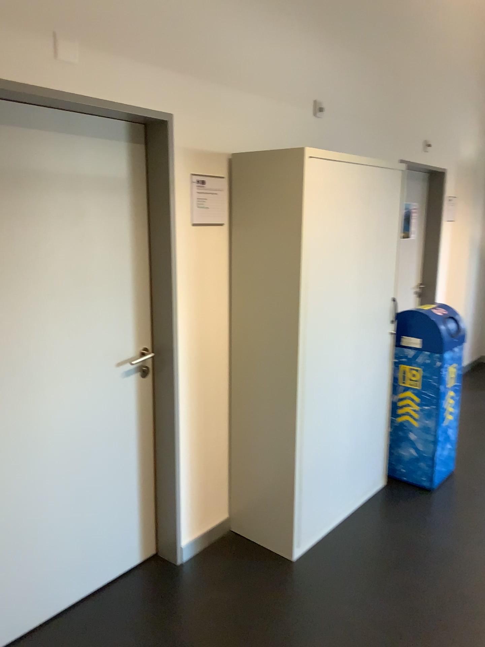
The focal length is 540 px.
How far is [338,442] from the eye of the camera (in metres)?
2.77

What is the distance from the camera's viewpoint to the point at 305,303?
2346 millimetres

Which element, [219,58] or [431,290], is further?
[431,290]

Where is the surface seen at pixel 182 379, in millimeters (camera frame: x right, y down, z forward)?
(-269, 282, 2422)

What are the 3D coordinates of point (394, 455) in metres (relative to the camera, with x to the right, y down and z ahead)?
(0.92, 0.83, 3.24)

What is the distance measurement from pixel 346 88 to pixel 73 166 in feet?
6.26

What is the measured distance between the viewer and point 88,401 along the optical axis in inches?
86.7

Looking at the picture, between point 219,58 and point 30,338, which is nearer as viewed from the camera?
point 30,338

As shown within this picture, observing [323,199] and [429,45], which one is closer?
[323,199]

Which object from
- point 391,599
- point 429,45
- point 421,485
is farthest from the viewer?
point 429,45

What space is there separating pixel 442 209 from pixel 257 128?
8.87 ft

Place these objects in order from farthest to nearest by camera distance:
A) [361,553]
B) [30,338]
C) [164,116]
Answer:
[361,553], [164,116], [30,338]

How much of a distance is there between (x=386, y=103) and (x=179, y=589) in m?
3.18

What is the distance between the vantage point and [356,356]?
283 cm

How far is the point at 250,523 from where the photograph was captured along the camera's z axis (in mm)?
2711

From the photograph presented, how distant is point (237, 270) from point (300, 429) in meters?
0.79

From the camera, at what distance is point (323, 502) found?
2703 millimetres

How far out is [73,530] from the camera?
2.22 m

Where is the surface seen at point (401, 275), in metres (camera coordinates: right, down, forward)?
(1.39, -0.35, 4.65)

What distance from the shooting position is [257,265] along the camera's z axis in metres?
2.45

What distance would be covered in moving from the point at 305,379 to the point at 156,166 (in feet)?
3.69

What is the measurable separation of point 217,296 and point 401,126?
220cm

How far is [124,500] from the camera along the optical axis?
2432 millimetres
